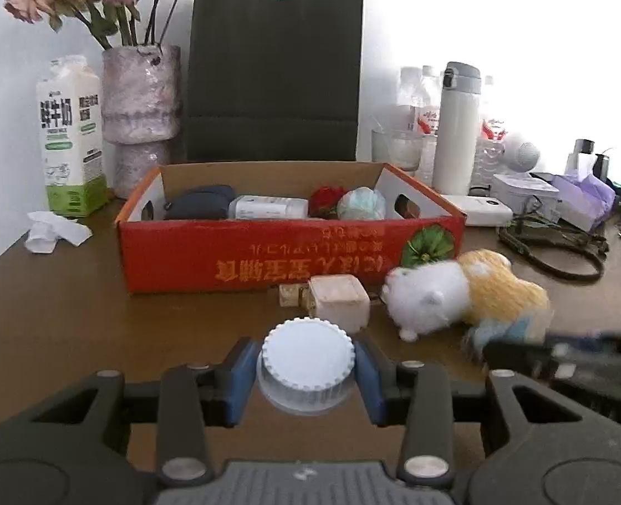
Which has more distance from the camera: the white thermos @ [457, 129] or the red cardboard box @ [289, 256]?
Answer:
The white thermos
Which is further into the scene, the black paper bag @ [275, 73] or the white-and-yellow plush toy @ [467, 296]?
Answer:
The black paper bag
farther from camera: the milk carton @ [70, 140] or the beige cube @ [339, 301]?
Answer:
The milk carton
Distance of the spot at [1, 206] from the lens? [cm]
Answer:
68.7 cm
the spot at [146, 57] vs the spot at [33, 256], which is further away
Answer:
The spot at [146, 57]
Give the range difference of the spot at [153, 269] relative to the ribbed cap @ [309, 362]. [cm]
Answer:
22.1 cm
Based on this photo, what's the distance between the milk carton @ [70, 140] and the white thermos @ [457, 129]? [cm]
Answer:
56.5 cm
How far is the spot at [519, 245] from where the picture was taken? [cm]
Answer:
48.8 cm
